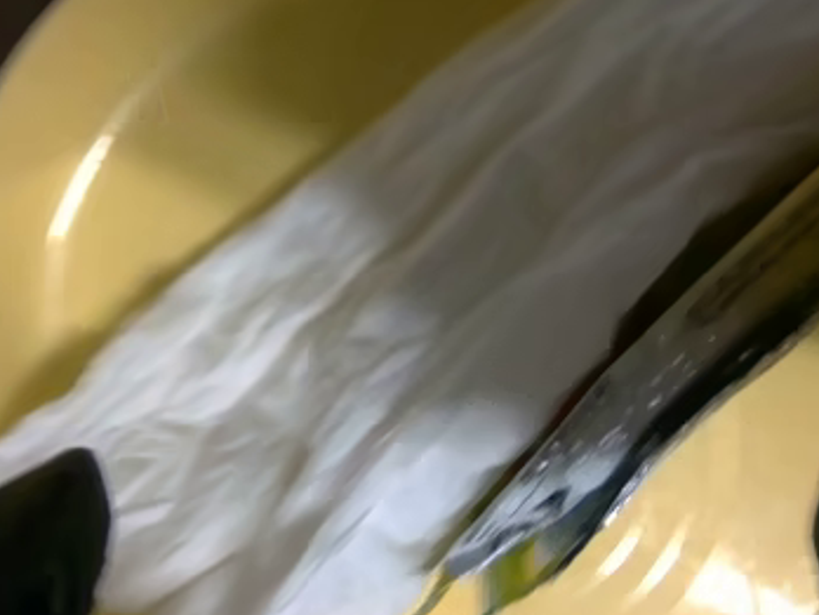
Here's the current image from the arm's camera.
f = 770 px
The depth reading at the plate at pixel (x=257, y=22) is 136 mm.
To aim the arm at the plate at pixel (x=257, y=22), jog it 35 mm left and 50 mm up.
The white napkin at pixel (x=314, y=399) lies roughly 58 mm from the fingertips.
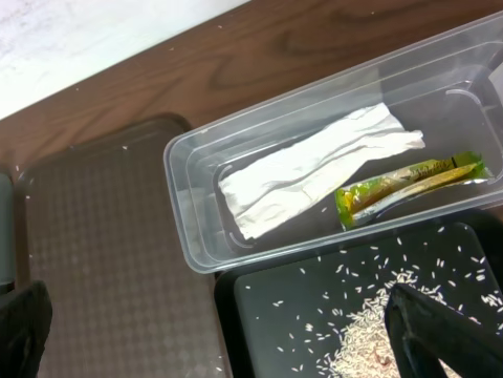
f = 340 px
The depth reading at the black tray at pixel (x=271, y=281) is 376 mm.
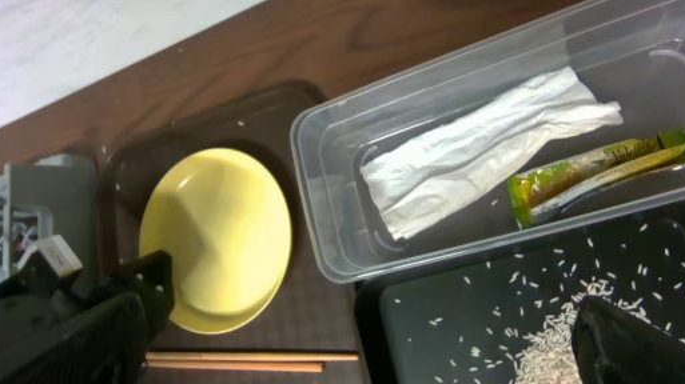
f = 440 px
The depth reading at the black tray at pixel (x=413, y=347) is 373 mm.
